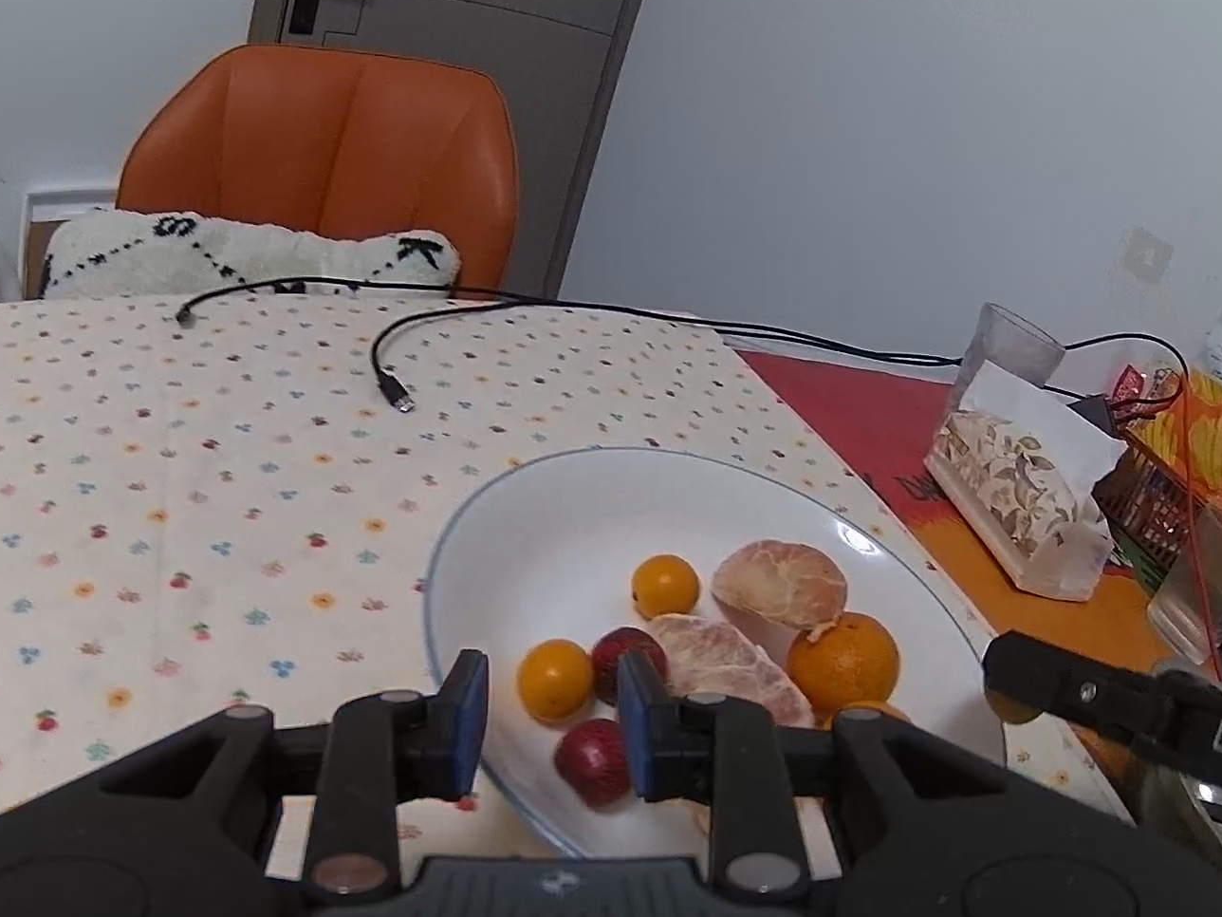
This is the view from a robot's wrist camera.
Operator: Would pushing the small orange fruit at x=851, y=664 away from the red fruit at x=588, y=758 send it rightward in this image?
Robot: yes
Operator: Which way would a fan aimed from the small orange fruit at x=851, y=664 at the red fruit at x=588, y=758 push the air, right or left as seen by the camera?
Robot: left
